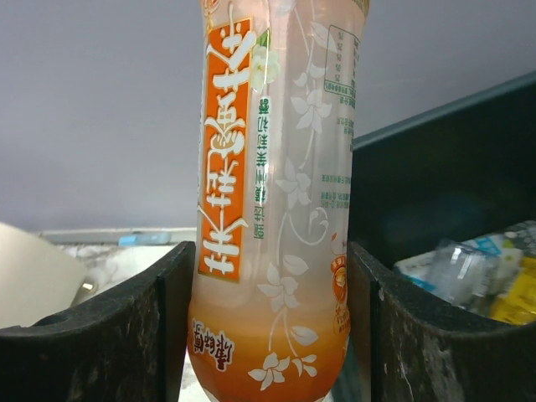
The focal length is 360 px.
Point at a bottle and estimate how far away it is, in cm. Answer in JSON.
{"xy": [267, 314], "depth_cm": 11.2}
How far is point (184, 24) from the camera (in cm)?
34.7
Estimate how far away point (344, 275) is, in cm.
12.4
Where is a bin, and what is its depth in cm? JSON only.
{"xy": [517, 155], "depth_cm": 31.7}
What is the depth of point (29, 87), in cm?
45.2
